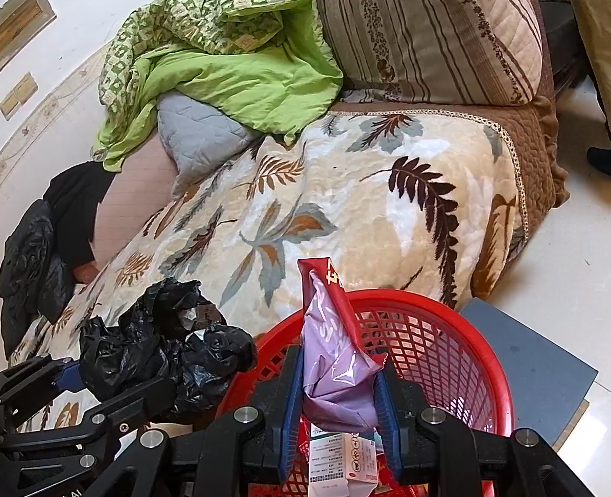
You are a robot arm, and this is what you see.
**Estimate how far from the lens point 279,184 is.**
around 18.4 in

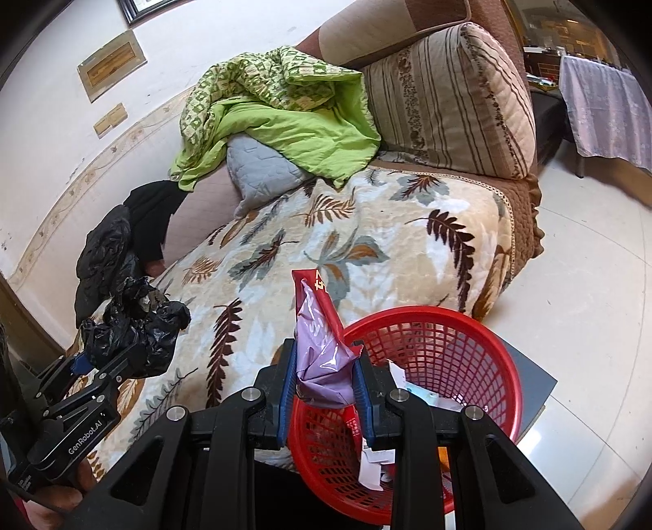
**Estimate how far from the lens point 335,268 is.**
around 14.3 in

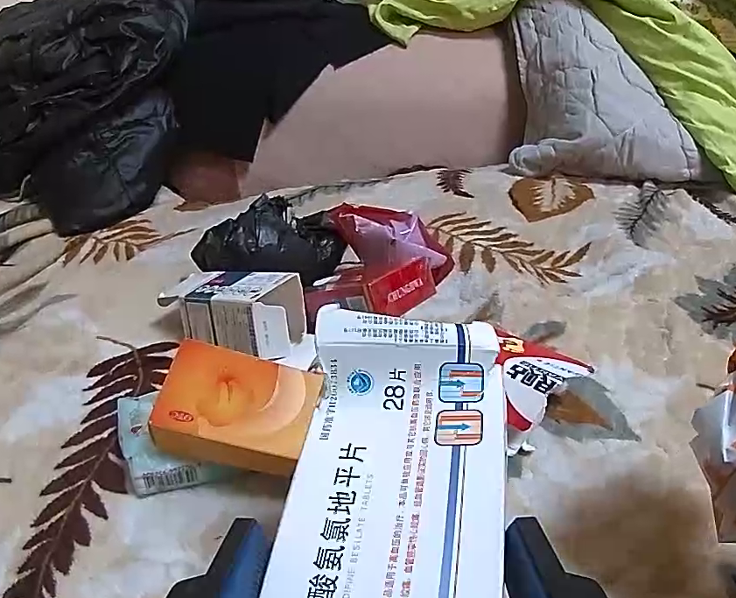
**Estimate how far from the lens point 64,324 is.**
around 12.8 in

